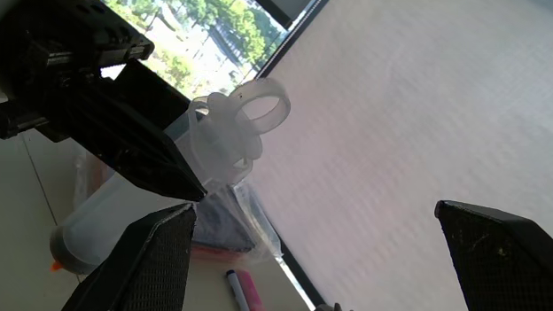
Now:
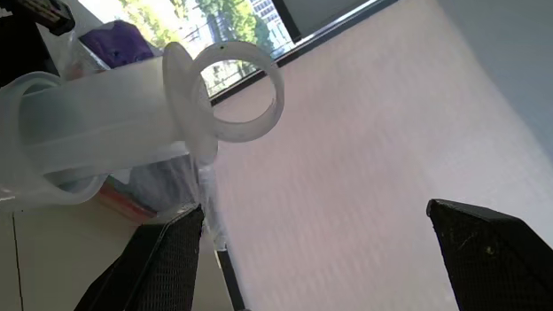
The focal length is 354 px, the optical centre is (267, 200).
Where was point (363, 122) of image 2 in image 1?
[380, 82]
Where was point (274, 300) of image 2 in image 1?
[346, 286]
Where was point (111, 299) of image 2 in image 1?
on the gripper
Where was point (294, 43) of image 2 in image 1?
[285, 31]
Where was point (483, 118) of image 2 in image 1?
[508, 30]
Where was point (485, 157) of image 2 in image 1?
[523, 71]
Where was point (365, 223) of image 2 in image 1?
[414, 183]
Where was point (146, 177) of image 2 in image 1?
hidden
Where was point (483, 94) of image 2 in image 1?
[500, 4]
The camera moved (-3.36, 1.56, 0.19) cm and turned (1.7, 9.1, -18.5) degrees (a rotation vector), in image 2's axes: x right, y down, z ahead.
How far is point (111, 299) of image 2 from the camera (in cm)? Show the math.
In image 1: it moves with the camera, so can't triangulate
Depth ~ 6.1 cm
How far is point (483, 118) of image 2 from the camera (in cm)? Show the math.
In image 1: (508, 30)
Lens distortion: small
Corrected for the turn = (508, 30) rotated by (-1.7, -9.1, 18.5) degrees = (466, 125)
Shift in x = 466 - 483 = -17 px
Pixels from centre = 466 - 267 = 199 px
Depth = (focal length * move right - pixels from centre * move ahead) / shift = (354 * (-3.36) - 199 * 0.19) / (-17) = (-1189.44 - 37.81) / (-17) = -1227.25 / (-17) = 72.2 cm
